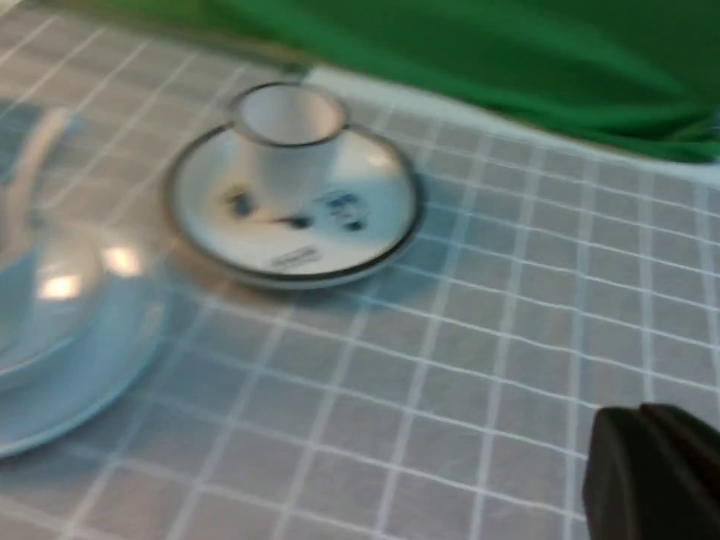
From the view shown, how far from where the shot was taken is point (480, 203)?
551mm

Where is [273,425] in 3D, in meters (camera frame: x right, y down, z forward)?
(-0.049, 0.089, 0.391)

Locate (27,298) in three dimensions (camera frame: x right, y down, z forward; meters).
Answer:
(-0.174, 0.015, 0.367)

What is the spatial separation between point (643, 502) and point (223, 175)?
478 millimetres

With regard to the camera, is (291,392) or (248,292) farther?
(248,292)

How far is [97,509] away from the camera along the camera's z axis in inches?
13.65

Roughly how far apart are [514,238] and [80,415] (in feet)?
1.078

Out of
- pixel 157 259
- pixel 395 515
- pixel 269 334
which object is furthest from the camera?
pixel 157 259

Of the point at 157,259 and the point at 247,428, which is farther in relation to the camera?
the point at 157,259

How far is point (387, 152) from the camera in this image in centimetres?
55.2

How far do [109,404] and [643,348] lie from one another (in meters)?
0.343

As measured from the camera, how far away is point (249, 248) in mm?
483

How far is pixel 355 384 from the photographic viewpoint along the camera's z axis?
41.7cm

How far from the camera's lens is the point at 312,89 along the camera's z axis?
19.15 inches

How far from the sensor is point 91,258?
16.38 inches

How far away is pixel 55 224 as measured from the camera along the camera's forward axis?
47.2 cm

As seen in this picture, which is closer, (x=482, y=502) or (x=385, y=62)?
(x=482, y=502)

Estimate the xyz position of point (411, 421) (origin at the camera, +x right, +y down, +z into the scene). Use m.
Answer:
(0.030, 0.090, 0.401)

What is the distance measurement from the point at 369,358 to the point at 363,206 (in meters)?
0.142

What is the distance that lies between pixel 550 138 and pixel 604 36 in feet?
0.316

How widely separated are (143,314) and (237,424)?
9.0 centimetres

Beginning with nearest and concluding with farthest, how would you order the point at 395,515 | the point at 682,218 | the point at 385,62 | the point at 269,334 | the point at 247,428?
the point at 395,515 → the point at 247,428 → the point at 269,334 → the point at 682,218 → the point at 385,62

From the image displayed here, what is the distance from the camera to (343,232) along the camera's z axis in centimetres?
50.3
